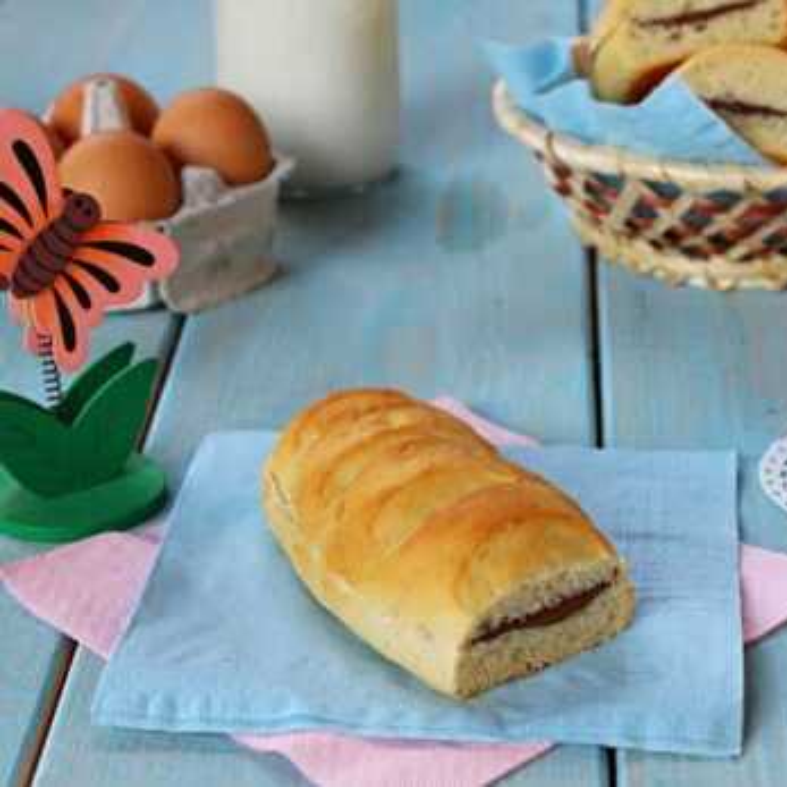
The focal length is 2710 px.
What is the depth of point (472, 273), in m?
1.02
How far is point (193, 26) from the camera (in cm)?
128.7
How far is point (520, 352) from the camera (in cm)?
95.3
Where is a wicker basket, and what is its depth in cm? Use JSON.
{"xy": [670, 209], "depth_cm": 96.2}
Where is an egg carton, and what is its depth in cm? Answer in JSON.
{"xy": [205, 223], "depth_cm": 97.7}
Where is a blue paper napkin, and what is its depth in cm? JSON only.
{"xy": [339, 683], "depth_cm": 75.9}
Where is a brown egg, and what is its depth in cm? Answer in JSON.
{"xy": [216, 134], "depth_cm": 99.5}
